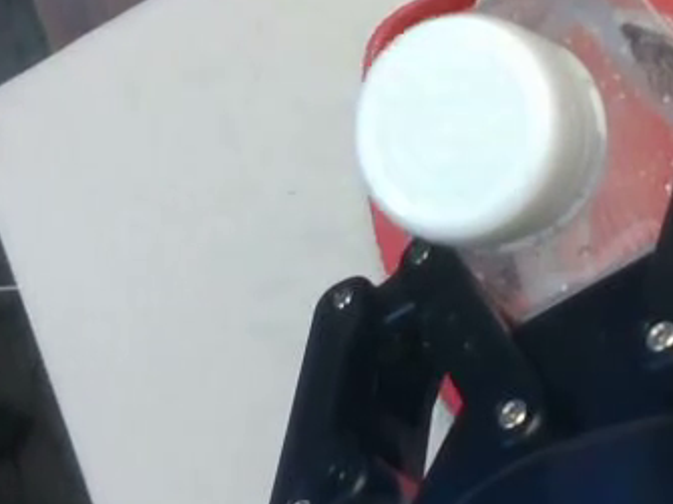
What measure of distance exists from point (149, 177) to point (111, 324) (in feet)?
0.252

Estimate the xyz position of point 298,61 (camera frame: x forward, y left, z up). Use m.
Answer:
(0.590, 0.018, 0.091)

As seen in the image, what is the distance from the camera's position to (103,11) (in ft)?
2.178

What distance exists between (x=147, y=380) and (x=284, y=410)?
7.7cm

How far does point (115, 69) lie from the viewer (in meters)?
0.633

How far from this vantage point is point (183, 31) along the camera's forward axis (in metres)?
0.617

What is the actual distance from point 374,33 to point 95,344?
0.709ft

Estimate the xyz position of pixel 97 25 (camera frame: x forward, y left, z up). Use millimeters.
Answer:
(665, 126, 120)

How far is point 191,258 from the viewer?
611 millimetres

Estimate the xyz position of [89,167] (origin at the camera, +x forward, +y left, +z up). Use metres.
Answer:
(0.638, 0.125, 0.043)

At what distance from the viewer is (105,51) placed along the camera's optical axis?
2.087ft

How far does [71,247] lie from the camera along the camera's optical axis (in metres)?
0.641

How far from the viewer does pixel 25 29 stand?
5.467 feet

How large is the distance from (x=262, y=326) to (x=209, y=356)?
0.032 metres

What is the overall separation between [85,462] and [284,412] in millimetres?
115

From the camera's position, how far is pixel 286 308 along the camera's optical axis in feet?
1.933

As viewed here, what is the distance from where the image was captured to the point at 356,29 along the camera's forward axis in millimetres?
578

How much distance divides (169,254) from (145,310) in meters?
0.031
